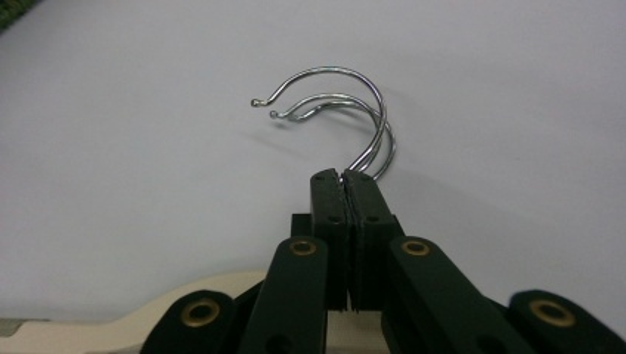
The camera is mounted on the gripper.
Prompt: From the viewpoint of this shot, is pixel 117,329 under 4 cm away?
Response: Nope.

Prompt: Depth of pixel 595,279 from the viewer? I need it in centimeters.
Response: 10.9

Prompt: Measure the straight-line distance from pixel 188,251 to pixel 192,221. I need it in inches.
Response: 0.5

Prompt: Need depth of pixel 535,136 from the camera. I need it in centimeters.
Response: 13.5

